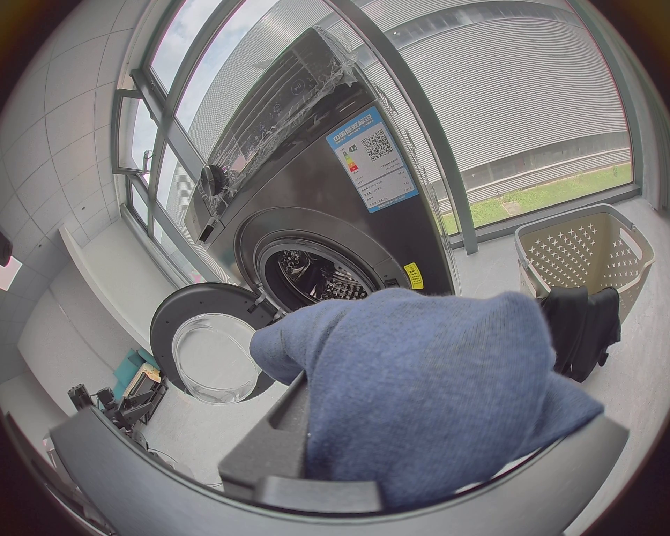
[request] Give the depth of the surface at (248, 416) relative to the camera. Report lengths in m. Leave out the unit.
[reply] 0.768
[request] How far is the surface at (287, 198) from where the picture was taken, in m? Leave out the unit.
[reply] 0.262
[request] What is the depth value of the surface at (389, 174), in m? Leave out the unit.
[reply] 0.189
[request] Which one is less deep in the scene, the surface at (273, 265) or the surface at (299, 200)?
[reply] surface at (299, 200)
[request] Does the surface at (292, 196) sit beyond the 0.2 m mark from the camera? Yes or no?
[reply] Yes.
